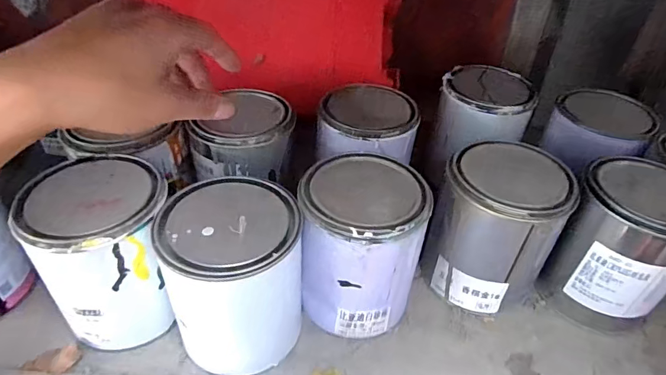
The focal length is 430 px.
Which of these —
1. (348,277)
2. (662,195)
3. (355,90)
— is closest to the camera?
(348,277)

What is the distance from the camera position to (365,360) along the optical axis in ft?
1.215

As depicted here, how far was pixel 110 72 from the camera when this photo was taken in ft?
0.727

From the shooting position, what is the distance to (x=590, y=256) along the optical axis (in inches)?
14.51

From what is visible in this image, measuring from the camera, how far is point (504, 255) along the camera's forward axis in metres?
0.365

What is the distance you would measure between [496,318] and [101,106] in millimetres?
373

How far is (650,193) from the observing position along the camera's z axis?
1.219 ft

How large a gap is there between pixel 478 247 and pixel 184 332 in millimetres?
259

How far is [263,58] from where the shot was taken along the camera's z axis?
53.8cm

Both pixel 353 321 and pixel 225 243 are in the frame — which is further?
pixel 353 321

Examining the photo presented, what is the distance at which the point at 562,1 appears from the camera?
62.0 cm

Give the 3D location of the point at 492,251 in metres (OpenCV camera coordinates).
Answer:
(0.136, 0.054, 0.367)

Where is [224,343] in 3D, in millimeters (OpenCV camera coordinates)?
(-91, 130, 358)

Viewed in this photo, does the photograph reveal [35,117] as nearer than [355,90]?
Yes

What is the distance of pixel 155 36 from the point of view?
0.783 ft

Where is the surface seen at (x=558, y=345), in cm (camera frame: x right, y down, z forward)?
(20.6, 14.5, 39.3)

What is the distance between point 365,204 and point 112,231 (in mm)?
182

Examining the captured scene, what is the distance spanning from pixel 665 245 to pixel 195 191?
0.381 m

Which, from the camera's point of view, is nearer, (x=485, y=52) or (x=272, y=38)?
(x=272, y=38)

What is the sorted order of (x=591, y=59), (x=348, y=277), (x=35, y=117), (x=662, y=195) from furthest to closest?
1. (x=591, y=59)
2. (x=662, y=195)
3. (x=348, y=277)
4. (x=35, y=117)

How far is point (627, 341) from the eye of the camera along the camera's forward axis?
1.307ft

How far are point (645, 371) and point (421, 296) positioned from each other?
0.653 ft

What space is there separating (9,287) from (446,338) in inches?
15.42
